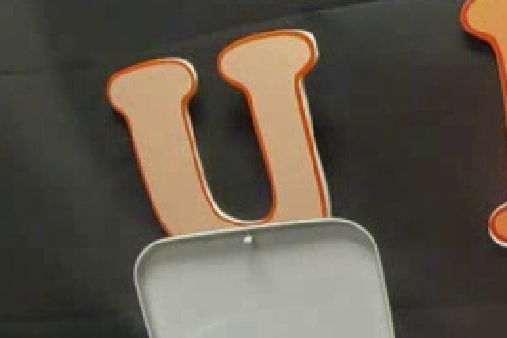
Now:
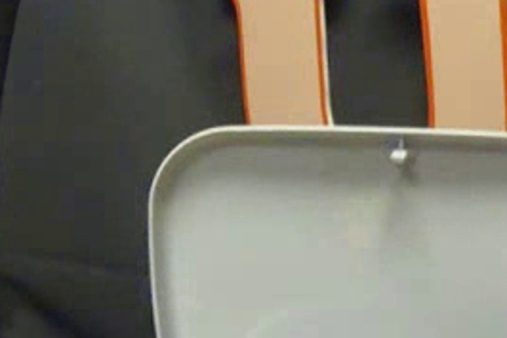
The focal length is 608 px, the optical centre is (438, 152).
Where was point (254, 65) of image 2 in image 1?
[147, 162]
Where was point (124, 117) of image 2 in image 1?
[59, 206]
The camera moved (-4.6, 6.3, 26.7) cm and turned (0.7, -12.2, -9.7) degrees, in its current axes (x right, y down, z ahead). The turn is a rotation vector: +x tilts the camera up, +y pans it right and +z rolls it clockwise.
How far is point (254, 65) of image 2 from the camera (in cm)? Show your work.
In image 1: (147, 162)
Lens distortion: too large to triangulate
Depth by eye ~ 56.8 cm
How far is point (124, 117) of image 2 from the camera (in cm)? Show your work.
In image 1: (59, 206)
Lens distortion: too large to triangulate
Depth by eye ~ 60.9 cm
